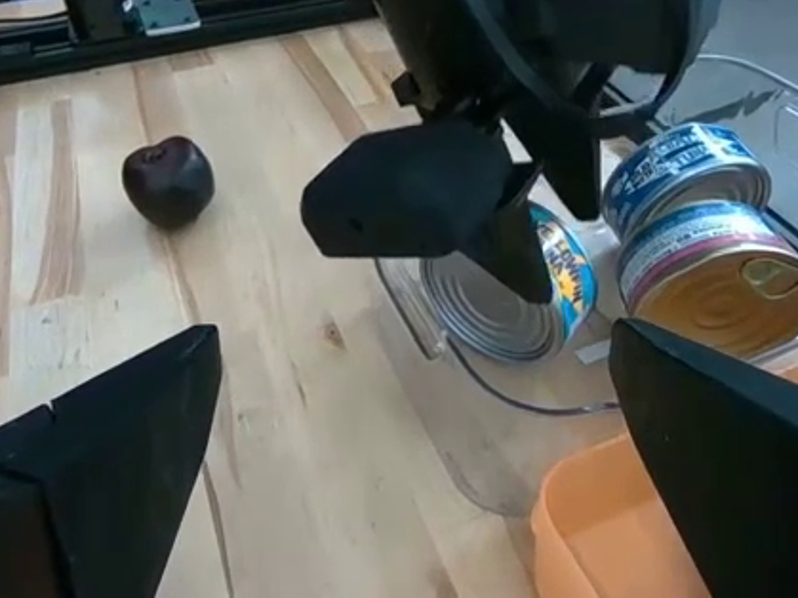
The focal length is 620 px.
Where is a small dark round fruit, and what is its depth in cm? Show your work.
Pixel: (166, 170)
Endpoints: (131, 203), (208, 164)
Apparent span = sqrt((208 - 131)**2 + (203 - 164)**2) = 86 px
Physical span ~ 5.3 cm
Distance = focal length * physical span / apparent span = 620 * 5.3 / 86 = 38.2 cm
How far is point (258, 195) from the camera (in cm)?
43.7
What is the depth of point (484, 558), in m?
0.264
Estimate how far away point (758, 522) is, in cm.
7.3
